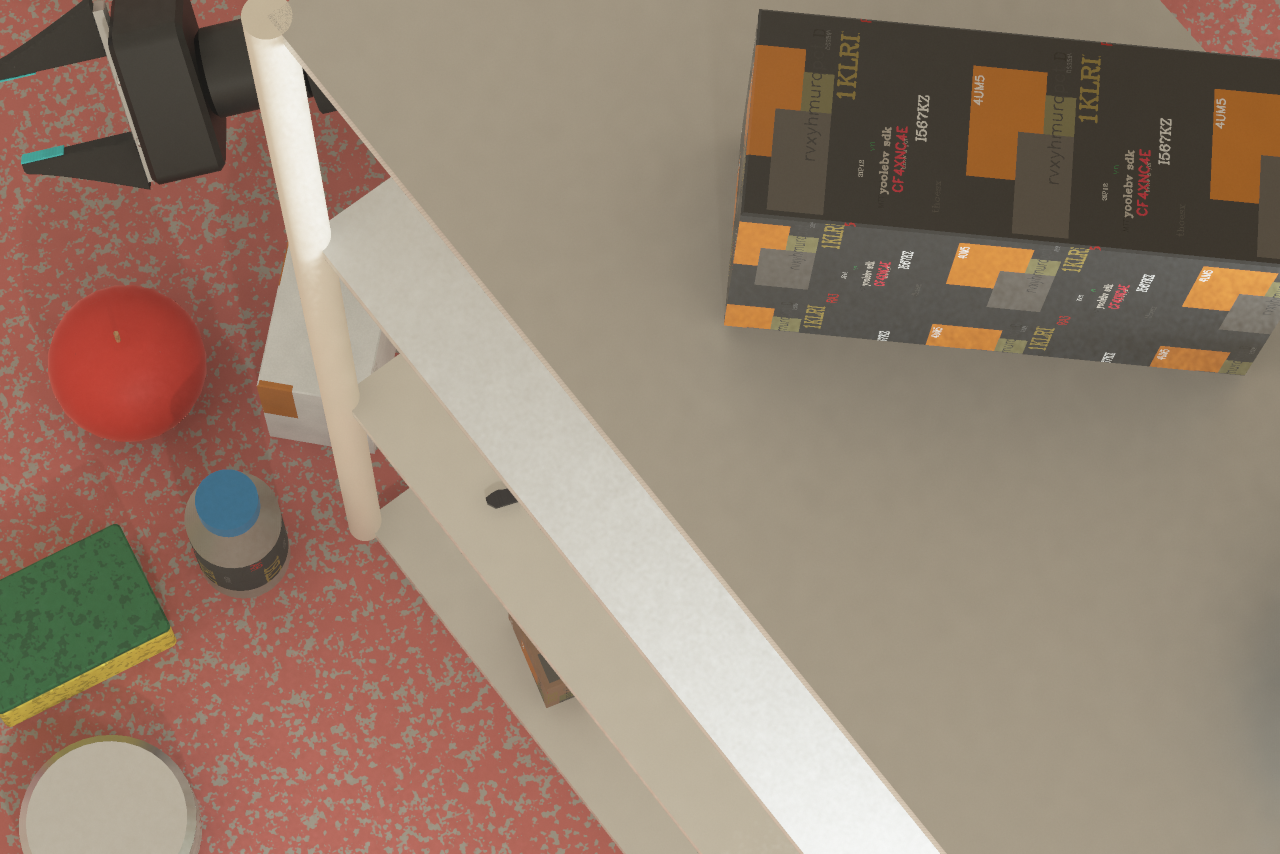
Checking: how far is the box located at (1008,193) from my camera right now, in cm? Spell it out.

ninety-seven centimetres

Where along the depth axis is the bottle located at (237,533), counting from the camera, in cm? Spell it out.

one hundred fifty-eight centimetres

Say the depth of the point at (444,65). Give it in cm. Spell it out.

one hundred eight centimetres

Looking at this photo, is the point at (197,814) or the point at (977,471) farther from where the picture was taken?

the point at (197,814)

Pick the farther one: the point at (42,392) or the point at (435,447).

the point at (42,392)

how far away is the point at (1101,597) from the camera in this shot
Give it in cm. Spell it out.

one hundred four centimetres

What's the depth to the point at (111,652), in cm? Spell it out.

one hundred sixty-one centimetres

